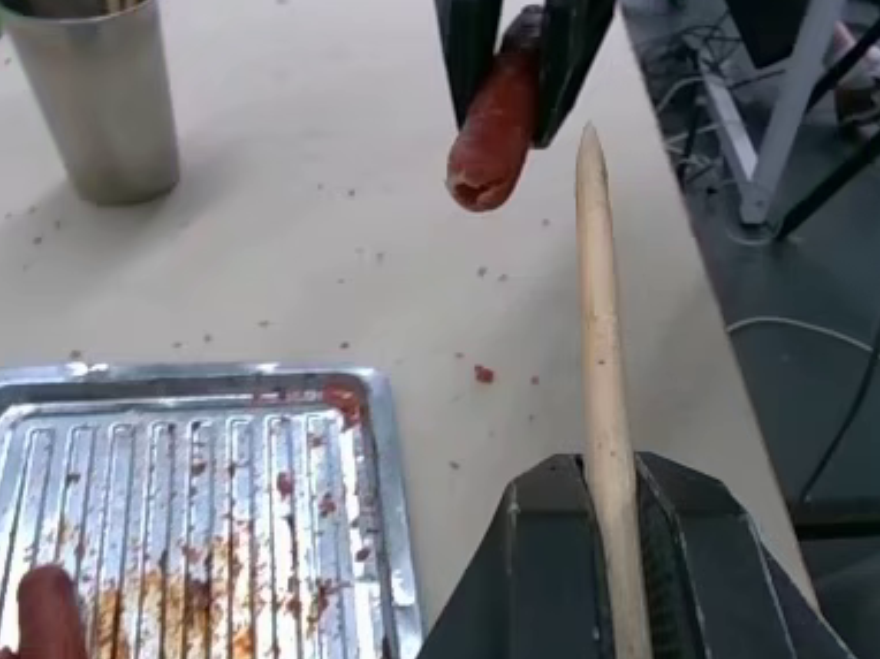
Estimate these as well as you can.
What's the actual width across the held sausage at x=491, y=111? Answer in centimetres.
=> 1.4 cm
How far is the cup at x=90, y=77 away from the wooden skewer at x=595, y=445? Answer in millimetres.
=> 338 mm
